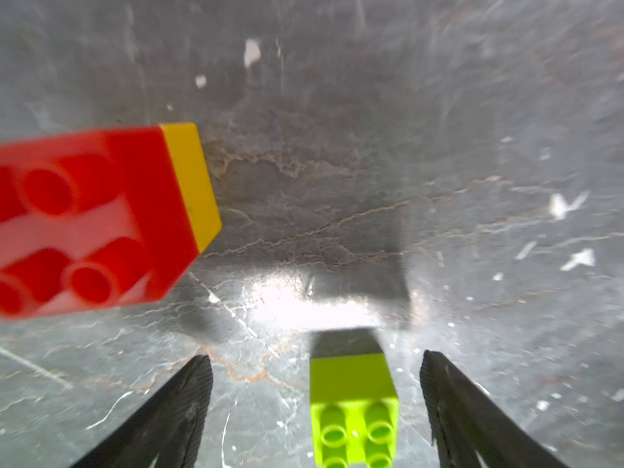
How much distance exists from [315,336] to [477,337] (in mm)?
67

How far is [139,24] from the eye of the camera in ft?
0.224

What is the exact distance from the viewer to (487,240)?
92mm

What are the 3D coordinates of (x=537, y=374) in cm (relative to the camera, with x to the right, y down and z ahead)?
(10.0, 5.8, 11.6)

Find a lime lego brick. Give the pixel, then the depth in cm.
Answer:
(352,405), 9.3 cm

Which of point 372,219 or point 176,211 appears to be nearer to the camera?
point 176,211

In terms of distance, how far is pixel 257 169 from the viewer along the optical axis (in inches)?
3.24

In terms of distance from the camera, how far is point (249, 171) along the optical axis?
0.270ft

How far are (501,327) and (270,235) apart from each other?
99mm

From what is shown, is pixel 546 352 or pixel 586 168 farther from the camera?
pixel 546 352

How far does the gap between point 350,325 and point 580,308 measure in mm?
92

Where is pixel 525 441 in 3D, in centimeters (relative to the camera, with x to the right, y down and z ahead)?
(4.7, 4.3, 5.8)

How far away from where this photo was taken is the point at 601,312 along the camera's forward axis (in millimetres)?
105

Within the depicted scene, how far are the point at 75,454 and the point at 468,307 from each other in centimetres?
18.7

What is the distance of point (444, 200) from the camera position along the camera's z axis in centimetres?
8.7

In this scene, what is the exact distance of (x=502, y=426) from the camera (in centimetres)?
6.2

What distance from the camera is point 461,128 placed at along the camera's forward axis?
0.079 m

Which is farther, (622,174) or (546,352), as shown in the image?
(546,352)
